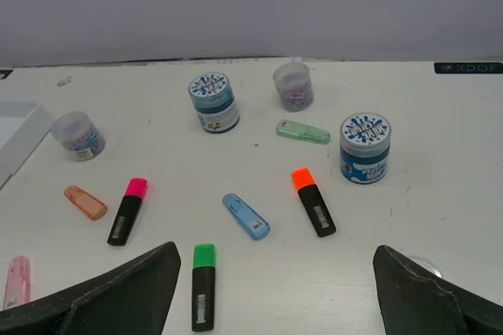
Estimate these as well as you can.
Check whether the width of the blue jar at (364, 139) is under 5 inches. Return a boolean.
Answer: true
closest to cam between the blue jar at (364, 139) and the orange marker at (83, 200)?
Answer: blue jar
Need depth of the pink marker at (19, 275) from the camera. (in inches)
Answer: 18.2
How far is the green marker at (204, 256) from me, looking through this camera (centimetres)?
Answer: 44.1
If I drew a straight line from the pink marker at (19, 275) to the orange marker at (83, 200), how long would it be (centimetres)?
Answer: 12.4
